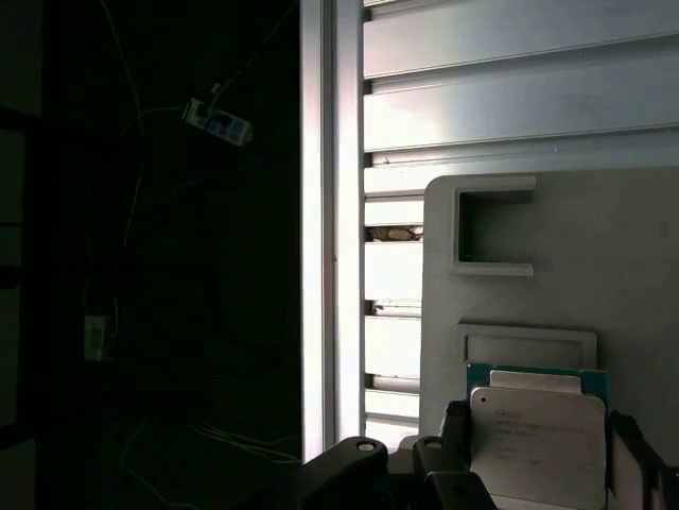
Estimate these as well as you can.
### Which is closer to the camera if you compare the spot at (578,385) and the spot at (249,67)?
the spot at (578,385)

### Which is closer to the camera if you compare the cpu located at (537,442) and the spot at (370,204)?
the cpu located at (537,442)

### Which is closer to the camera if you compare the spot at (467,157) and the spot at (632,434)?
the spot at (632,434)

